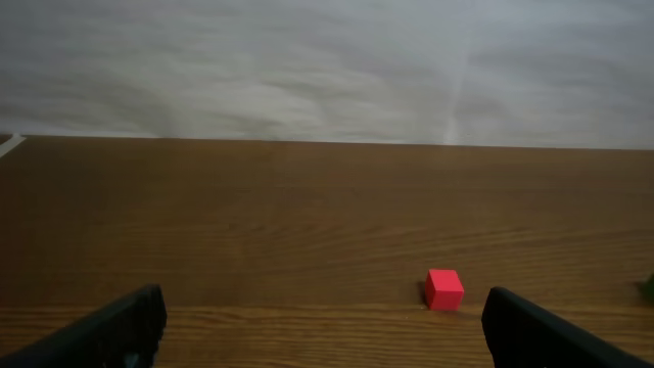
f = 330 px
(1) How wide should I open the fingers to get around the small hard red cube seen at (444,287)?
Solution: 34 mm wide.
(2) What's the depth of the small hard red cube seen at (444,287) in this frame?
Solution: 297 mm from the camera.
